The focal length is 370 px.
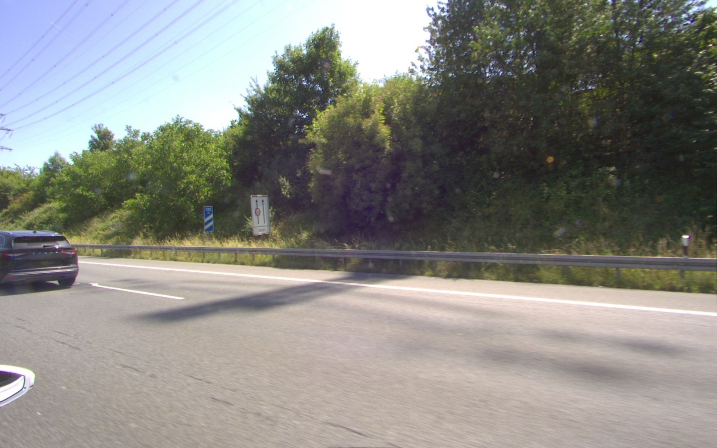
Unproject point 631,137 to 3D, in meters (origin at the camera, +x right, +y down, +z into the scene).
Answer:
(12.96, -4.25, 17.43)

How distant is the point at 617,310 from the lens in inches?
278

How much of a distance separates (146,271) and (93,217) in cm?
3179

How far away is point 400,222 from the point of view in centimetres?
1831

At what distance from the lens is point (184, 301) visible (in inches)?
317

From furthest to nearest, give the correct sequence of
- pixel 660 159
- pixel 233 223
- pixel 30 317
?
pixel 233 223, pixel 660 159, pixel 30 317

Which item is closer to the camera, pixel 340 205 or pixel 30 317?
pixel 30 317

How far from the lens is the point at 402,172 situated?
17.4 metres

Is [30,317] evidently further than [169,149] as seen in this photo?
No

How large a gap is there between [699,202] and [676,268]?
4.90 m

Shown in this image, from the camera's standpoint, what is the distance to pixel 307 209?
23.9 m

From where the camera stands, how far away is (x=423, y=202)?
57.2 ft

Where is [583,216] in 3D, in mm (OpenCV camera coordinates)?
(9044, -563, 14736)

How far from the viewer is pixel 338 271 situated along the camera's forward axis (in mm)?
14608

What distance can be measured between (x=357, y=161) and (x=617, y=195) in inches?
442

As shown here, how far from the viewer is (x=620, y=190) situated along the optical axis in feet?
50.5

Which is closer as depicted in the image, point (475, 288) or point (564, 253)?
point (475, 288)

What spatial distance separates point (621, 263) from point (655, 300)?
7.19 ft

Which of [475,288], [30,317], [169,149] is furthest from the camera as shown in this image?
[169,149]

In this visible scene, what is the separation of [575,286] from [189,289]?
420 inches

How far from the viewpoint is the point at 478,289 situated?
9717 millimetres

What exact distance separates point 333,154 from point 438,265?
29.9ft

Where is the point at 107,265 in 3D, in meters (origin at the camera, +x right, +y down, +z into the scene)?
(-12.17, 1.60, 17.74)
